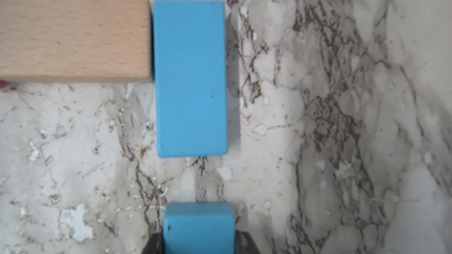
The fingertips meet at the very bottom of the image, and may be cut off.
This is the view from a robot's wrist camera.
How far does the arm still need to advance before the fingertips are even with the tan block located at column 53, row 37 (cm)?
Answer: 2.3 cm
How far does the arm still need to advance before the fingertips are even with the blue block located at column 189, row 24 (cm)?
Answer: 3.2 cm
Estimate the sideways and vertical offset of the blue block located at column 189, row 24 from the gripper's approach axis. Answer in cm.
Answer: left: 0.3 cm, up: 8.1 cm
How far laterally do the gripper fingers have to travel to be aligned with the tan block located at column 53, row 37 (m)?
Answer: left: 0.053 m
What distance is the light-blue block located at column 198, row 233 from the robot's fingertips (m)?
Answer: 0.013 m
